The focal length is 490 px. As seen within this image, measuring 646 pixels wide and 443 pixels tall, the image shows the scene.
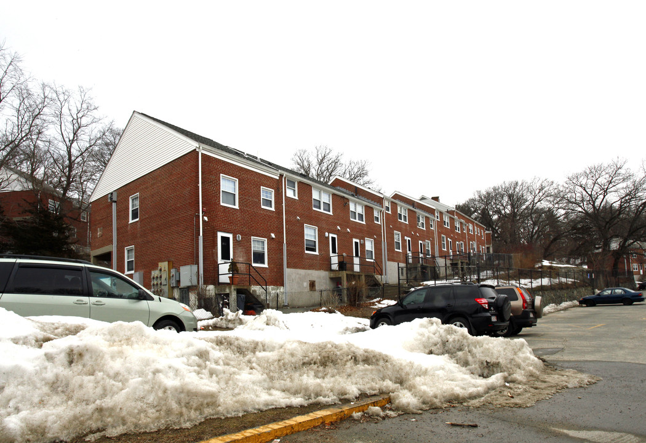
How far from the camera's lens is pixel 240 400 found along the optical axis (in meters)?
5.54

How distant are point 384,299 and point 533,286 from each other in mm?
13286

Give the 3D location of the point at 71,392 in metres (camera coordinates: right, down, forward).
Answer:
(-2.50, 1.70, 4.85)

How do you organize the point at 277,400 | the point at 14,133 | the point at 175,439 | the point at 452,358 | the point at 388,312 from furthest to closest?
1. the point at 14,133
2. the point at 388,312
3. the point at 452,358
4. the point at 277,400
5. the point at 175,439

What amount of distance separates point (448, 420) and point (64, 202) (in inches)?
1797

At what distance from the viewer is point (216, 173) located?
22.9 m

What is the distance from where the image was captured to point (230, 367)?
6.12 metres

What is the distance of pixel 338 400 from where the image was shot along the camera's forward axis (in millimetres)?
6074

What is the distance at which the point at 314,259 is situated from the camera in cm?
2831

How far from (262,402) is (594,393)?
14.9 ft

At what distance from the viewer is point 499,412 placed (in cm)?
584

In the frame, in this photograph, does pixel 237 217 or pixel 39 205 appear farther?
pixel 39 205

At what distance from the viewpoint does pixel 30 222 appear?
107ft

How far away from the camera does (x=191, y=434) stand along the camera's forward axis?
473 cm

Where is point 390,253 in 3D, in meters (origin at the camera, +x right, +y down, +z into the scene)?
(5.36, 2.50, 38.44)

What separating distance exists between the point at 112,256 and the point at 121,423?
23.5 meters

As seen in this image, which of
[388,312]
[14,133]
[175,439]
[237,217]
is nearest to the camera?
[175,439]

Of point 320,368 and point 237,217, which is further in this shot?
point 237,217

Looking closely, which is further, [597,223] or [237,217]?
[597,223]

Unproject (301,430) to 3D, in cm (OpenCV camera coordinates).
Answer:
(-23, 219, 512)

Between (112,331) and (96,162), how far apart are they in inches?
1693

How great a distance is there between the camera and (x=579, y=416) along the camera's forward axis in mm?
5566

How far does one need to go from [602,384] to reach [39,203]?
133ft
